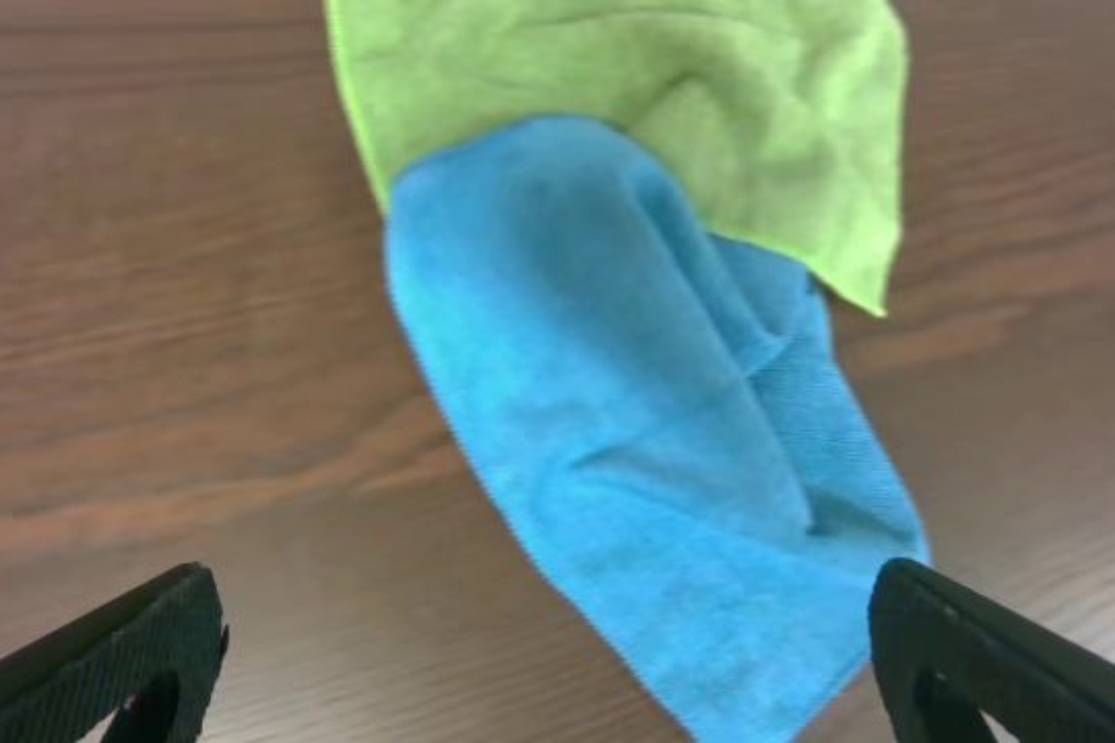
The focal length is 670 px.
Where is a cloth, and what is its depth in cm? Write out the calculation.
Position in the image: (620, 337)
Endpoints: (508, 131), (825, 701)
Span in the image = √((825 - 508)² + (701 - 131)²) = 652 px
True span ≈ 28.0 cm
Depth = focal length × true span / span in the image = 670 × 28.0 / 652 = 28.8 cm
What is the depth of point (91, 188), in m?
0.28
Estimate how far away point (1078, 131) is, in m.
0.36
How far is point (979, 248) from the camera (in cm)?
34.1
